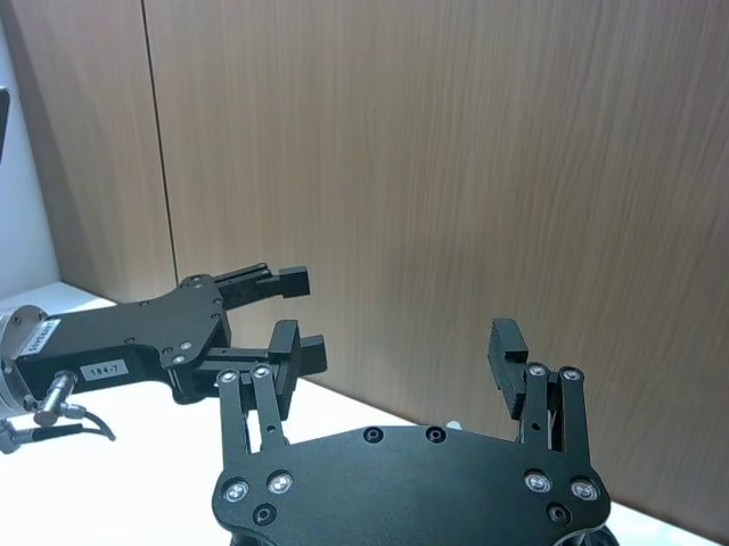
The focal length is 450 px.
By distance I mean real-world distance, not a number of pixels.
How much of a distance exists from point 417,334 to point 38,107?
0.78 meters

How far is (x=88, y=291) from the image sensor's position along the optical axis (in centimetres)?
88.1

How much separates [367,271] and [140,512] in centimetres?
32.8

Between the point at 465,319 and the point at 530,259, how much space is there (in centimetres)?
8.9

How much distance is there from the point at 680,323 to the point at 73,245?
3.154 feet

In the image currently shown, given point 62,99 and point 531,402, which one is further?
point 62,99

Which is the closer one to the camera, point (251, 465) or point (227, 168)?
point (251, 465)

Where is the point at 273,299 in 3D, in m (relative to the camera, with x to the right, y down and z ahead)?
(-0.118, 0.034, 0.571)

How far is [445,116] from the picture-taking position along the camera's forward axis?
1.345 ft

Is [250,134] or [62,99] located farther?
[62,99]

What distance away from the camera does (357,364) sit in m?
0.54

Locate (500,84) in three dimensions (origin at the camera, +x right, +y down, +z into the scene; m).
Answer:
(0.115, -0.161, 0.381)

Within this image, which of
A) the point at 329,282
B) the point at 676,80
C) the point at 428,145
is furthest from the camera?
the point at 329,282

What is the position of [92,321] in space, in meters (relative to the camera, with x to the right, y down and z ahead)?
(-0.151, 0.027, 0.244)

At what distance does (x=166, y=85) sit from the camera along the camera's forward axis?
1.911ft

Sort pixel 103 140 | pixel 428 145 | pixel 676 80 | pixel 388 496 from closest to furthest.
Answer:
1. pixel 388 496
2. pixel 676 80
3. pixel 428 145
4. pixel 103 140

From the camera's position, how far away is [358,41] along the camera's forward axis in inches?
16.99

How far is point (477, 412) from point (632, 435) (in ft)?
0.47

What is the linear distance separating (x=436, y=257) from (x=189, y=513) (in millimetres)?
348

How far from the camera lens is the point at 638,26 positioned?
0.33 meters

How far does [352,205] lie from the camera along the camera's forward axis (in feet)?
1.58

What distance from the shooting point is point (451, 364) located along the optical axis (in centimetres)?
47.5

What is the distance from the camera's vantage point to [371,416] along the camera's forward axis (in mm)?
540
